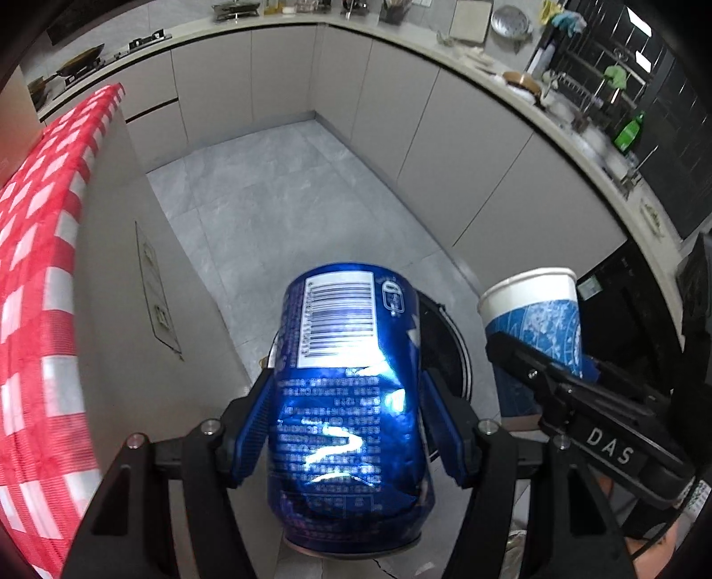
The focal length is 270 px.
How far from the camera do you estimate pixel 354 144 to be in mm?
1422

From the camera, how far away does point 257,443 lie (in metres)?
0.085

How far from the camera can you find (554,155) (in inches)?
21.82

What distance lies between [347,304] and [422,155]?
1.200 meters

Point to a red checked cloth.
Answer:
[40, 285]

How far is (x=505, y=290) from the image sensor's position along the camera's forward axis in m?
0.135

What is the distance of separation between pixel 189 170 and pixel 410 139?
4.101ft

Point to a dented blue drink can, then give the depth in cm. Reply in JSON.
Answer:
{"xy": [347, 401], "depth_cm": 8.6}

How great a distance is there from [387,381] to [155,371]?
22.9cm

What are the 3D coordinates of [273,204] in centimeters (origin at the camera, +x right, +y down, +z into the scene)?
(-36.2, -49.0, 124.7)

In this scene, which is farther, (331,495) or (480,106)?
(480,106)

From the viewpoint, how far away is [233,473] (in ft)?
0.203

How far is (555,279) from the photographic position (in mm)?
118

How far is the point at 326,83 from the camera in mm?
1259

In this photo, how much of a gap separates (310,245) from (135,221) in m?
0.905

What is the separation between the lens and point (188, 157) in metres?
1.328

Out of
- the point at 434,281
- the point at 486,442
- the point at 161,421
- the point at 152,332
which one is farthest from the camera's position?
the point at 434,281

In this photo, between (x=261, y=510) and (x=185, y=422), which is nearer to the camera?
(x=185, y=422)

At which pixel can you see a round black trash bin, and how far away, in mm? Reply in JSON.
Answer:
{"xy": [449, 347], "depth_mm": 337}

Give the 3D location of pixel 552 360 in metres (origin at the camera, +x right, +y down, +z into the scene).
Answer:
(0.095, 0.026, 0.097)
